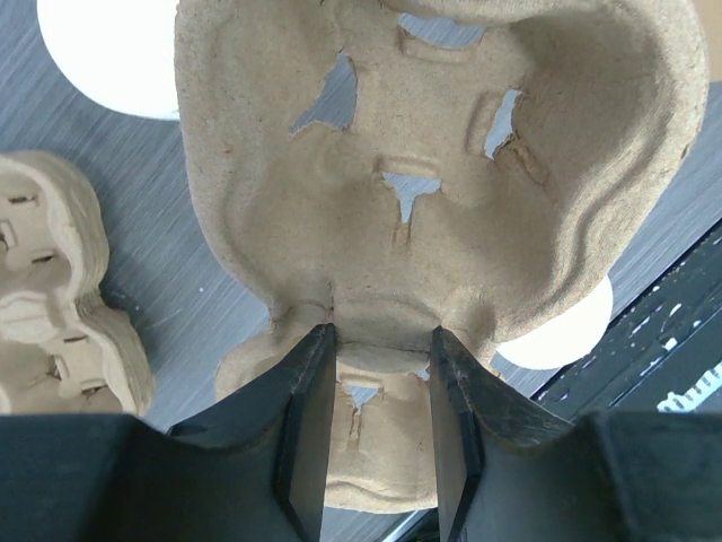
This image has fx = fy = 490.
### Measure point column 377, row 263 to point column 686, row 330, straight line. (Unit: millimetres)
415 millimetres

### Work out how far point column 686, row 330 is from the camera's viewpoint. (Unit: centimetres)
Estimated at 43.1 centimetres.

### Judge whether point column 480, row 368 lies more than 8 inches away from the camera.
no

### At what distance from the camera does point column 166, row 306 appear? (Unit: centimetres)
It's roughly 41.6 centimetres from the lens.

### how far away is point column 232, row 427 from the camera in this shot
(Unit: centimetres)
7.3 centimetres from the camera.

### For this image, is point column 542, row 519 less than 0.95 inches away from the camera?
no

